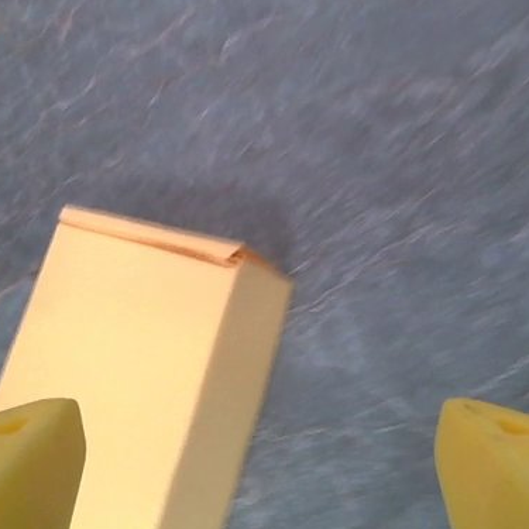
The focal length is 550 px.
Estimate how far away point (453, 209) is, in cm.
22.3
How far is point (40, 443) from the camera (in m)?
0.078
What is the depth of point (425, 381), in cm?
20.8
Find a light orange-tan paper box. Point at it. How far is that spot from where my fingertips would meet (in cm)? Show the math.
Where the fingertips would meet: pixel (260, 424), depth ~ 9.3 cm
Light orange-tan paper box: pixel (154, 323), depth ~ 21.9 cm
Ahead = object depth - fingertip depth = 21.9 - 9.3 = 12.6 cm
Right of the fingertips ~ -4.2 cm
Down from the fingertips ~ 0.7 cm
Total distance = sqrt(ahead**2 + right**2 + down**2) = sqrt(12.6**2 + (-4.2)**2 + 0.7**2) = 13.3 cm
